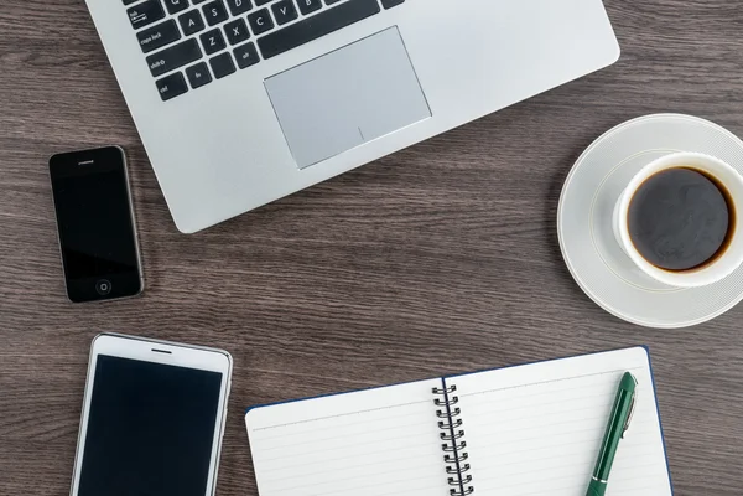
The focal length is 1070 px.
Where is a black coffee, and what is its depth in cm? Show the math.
Pixel: (681, 220)
Edge pixels: (629, 228), (733, 210)
Size in the image = sqrt((733 - 629)^2 + (228 - 210)^2) = 106 px
Real size: about 7.4 cm
Depth = focal length * real size / size in the image = 1070 * 7.4 / 106 = 74.7 cm
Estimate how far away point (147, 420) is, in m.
0.793
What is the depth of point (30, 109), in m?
0.794
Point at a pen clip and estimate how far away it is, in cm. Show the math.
Pixel: (630, 408)
Edge pixels: (623, 438), (637, 380)
Size in the image = sqrt((637 - 623)^2 + (438 - 380)^2) = 60 px
Real size: about 4.4 cm
Depth = focal length * real size / size in the image = 1070 * 4.4 / 60 = 78.5 cm
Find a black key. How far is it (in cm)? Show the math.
Pixel: (173, 57)
Edge pixels: (150, 67), (198, 47)
Size in the image = sqrt((198 - 150)^2 + (67 - 47)^2) = 52 px
Real size: about 3.7 cm
Depth = focal length * real size / size in the image = 1070 * 3.7 / 52 = 76.1 cm
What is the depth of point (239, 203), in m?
0.762
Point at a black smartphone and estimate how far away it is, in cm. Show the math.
Pixel: (95, 225)
Edge pixels: (84, 150), (107, 299)
Size in the image = sqrt((107 - 84)^2 + (299 - 150)^2) = 151 px
Real size: about 11.2 cm
Depth = focal length * real size / size in the image = 1070 * 11.2 / 151 = 79.4 cm
